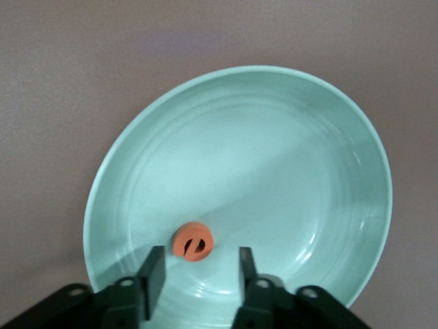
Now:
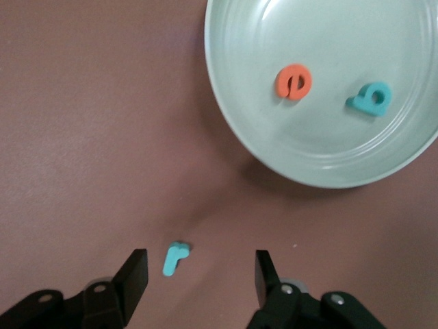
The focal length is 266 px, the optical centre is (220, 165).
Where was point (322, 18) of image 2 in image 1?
[248, 185]
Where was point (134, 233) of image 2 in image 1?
out of view
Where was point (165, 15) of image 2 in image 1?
[71, 126]
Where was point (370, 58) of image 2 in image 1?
[284, 235]
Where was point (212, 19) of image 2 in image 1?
[110, 168]
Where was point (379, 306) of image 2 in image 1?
out of view
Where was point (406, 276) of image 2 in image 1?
out of view
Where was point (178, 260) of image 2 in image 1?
out of view
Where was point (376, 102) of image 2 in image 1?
hidden
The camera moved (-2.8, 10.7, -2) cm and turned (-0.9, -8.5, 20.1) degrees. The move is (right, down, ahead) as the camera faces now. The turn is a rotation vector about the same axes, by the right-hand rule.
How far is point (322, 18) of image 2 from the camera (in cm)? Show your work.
Same point in image 1: (248, 185)
Lens distortion: small
With the camera's turn undone = (248, 185) rotated by (0.9, 8.5, -20.1) degrees = (293, 163)
Disparity in y = 163 - 18 = 145 px
Pixels from centre = 163 - 165 = -2 px
Depth = (focal length * move down - pixels from centre * move ahead) / disparity = (266 * 10.7 - (-2) * (-2)) / 145 = (2846.2 - 4) / 145 = 2842.2 / 145 = 19.6 cm
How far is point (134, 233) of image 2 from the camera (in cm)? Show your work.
Same point in image 1: out of view, so can't triangulate
Estimated depth: about 20.5 cm
